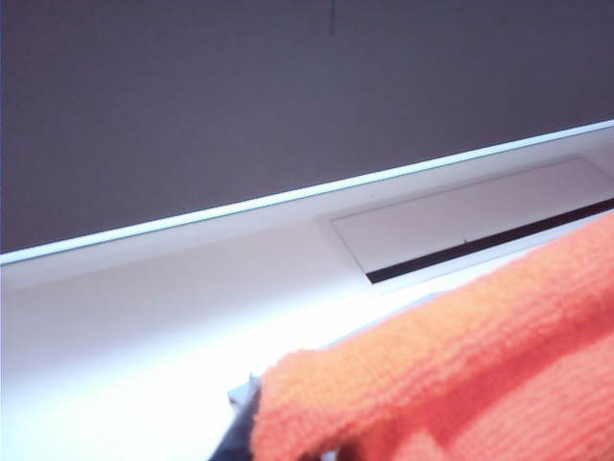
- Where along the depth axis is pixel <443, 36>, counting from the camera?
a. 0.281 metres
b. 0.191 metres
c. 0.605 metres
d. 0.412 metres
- d
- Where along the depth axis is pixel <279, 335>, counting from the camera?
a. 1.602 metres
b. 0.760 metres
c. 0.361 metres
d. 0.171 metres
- c
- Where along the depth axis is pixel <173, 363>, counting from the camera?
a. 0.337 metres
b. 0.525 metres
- a
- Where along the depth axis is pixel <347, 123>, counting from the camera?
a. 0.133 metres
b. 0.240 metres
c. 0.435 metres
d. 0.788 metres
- c
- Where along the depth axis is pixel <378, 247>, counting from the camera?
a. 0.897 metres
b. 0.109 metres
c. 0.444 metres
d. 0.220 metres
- c
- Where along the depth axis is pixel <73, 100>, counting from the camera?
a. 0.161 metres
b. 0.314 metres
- b
